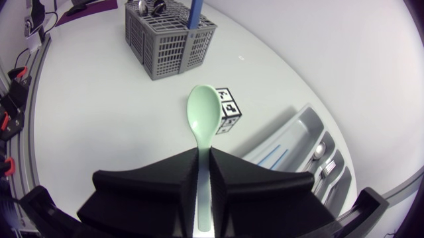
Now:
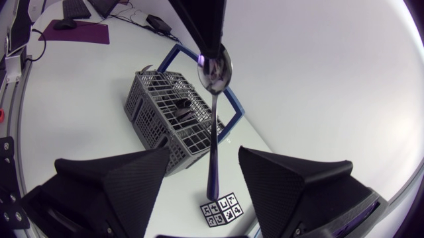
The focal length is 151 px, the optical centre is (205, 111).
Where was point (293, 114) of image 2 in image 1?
[316, 32]
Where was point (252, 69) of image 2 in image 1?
out of view
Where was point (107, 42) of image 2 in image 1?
[116, 7]
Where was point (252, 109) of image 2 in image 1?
[272, 35]
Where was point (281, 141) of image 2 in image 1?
[311, 65]
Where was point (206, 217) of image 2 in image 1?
hidden
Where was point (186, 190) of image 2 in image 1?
[176, 92]
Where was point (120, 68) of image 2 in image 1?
hidden
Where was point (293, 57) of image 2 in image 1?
out of view
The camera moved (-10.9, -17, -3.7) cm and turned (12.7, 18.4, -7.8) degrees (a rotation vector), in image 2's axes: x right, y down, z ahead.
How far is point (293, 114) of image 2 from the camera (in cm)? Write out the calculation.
In image 1: (316, 32)
Lens distortion: too large to triangulate
Depth by eye ≈ 64.1 cm
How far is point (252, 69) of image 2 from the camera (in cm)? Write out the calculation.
In image 1: out of view, so can't triangulate
Depth by eye ≈ 73.5 cm
